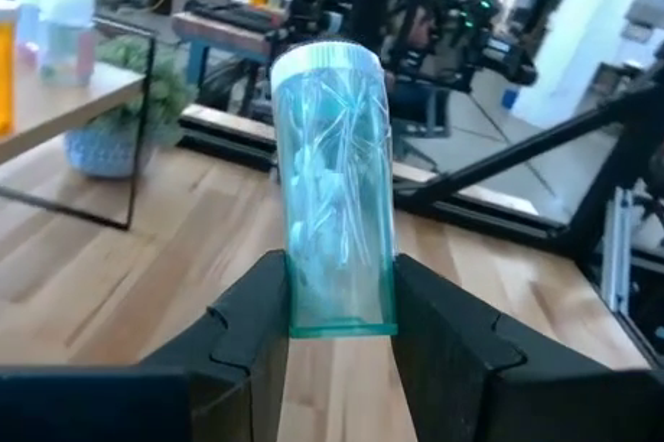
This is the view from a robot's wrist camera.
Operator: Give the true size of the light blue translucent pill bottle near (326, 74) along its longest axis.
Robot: ~68 millimetres
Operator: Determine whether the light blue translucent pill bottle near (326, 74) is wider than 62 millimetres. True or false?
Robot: false
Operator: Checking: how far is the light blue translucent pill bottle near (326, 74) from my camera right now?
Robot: ~111 millimetres
